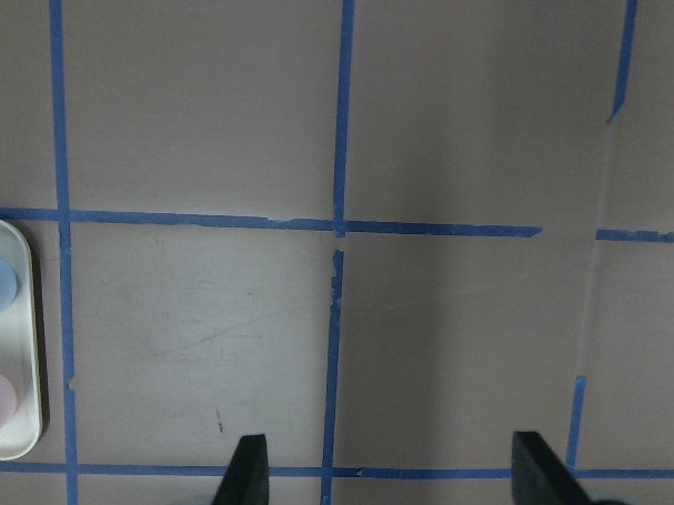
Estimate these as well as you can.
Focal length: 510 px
Query: Could you estimate how far the pink cup is from the camera? Use centimetres.
Result: Roughly 44.7 cm
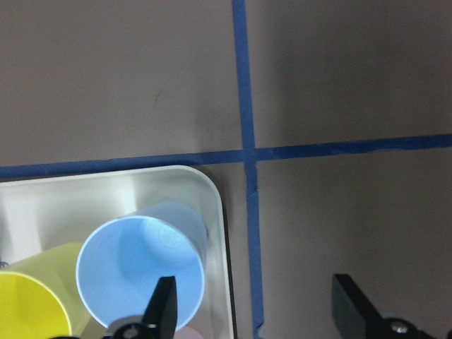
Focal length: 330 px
Query: Could you estimate how far the IKEA cup at 146,245 is from the camera? Use centimetres.
Result: Roughly 26.9 cm
